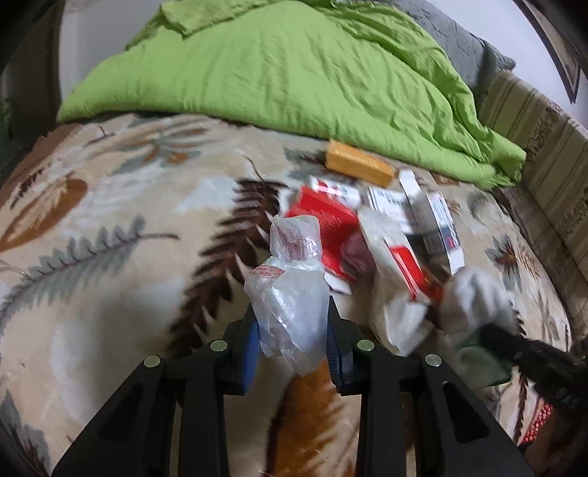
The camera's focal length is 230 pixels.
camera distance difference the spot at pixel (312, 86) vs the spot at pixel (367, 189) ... 11.1 cm
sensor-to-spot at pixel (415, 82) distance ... 41.2 cm
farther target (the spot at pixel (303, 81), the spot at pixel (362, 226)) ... The spot at pixel (303, 81)
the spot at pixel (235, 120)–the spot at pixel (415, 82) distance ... 47.3 cm
